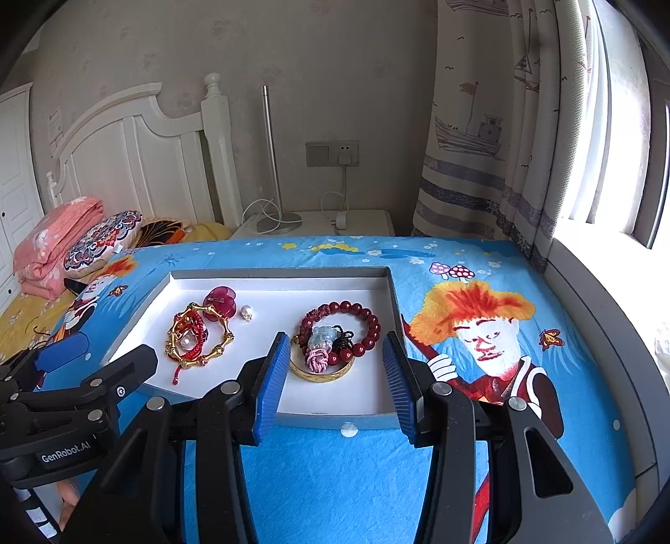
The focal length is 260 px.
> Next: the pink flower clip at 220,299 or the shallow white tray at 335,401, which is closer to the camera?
The closer one is the shallow white tray.
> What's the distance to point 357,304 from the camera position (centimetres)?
Approximately 26.4 cm.
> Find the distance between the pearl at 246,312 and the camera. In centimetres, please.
I'd estimate 26.6 cm.
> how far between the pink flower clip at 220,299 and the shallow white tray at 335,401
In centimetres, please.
Approximately 16.3 cm.
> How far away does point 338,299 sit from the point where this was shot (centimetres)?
Looks like 28.8 cm.
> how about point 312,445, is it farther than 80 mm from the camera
Yep
